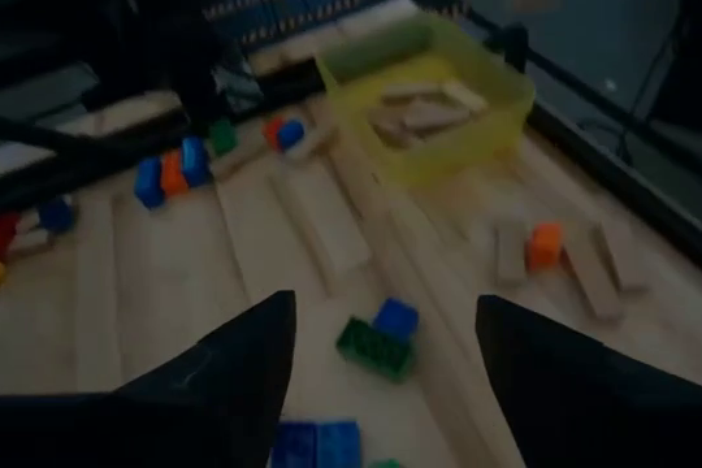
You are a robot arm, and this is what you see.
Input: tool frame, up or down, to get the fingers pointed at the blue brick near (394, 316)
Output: Down.
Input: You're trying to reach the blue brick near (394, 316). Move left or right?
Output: Right.
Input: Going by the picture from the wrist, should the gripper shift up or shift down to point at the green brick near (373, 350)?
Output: Down.
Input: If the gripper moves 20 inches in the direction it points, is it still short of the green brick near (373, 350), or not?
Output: No.
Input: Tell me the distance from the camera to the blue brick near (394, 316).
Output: 14.9 inches.
